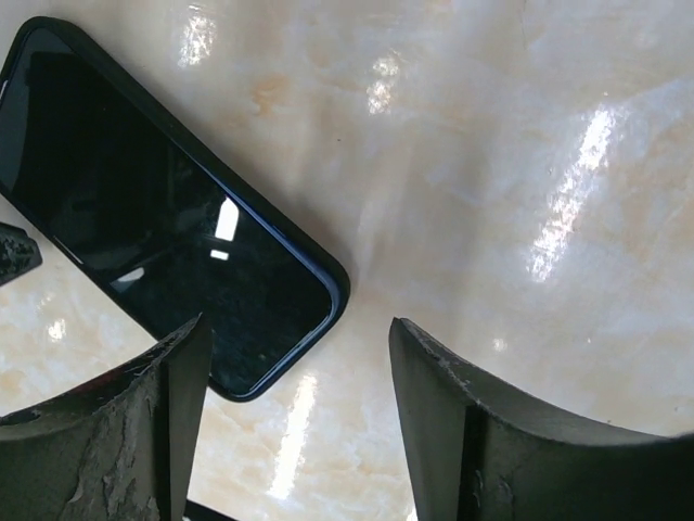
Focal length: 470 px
Operator: Is the camera more than 50 millimeters away from the spot at column 605, row 434?
Robot: yep
Operator: Is the camera more than 300 millimeters away from the spot at column 270, row 462?
Robot: nope
Operator: Is the camera more than 90 millimeters away from the spot at column 624, row 244?
Robot: yep
